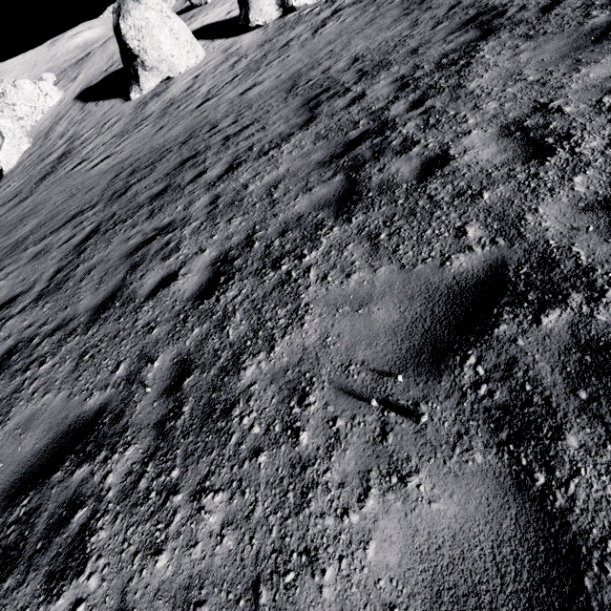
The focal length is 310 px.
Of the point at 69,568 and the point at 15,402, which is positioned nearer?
the point at 69,568

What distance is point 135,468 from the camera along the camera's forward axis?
2.63 metres

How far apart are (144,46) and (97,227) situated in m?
18.3

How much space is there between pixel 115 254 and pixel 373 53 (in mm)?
9066

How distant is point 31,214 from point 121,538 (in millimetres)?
15629

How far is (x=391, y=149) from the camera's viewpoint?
4633 mm

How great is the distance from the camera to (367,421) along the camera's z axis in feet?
6.97

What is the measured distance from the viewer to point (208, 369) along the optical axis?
3.05m

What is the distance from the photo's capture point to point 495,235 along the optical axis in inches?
108

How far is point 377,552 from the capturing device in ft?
5.45

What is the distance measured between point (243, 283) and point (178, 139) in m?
10.3

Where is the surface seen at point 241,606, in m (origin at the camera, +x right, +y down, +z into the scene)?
(-0.37, 1.72, 1.74)

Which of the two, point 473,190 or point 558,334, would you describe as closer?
point 558,334

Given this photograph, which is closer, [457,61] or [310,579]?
[310,579]

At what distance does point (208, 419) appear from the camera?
2.65 metres

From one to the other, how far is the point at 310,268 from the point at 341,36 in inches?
528

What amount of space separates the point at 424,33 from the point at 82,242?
10611mm

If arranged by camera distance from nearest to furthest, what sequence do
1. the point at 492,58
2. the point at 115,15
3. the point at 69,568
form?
1. the point at 69,568
2. the point at 492,58
3. the point at 115,15

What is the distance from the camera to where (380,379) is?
2279mm

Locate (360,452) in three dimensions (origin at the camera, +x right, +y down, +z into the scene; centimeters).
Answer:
(36, 97, 201)

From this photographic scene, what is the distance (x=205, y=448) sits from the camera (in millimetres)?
2484

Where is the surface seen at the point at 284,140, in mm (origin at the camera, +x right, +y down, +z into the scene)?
(-483, -3706, 6875)

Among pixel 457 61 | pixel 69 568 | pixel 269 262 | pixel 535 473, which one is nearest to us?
pixel 535 473
